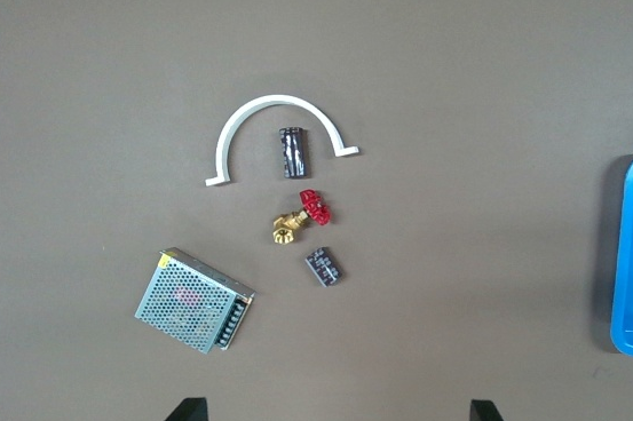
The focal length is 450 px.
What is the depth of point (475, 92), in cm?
55.6
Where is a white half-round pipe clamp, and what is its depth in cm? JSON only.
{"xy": [264, 102], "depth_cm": 55.3}
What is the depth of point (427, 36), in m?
0.55
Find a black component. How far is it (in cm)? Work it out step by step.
Position in the image: (292, 136)
Edges: (291, 127), (295, 177)
Size in pixels = sqrt((295 - 291)**2 + (177 - 127)**2) = 50 px
Real size ~ 6.2 cm
Depth = focal length * real size / size in pixels = 450 * 6.2 / 50 = 55.8 cm
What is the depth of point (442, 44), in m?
0.55
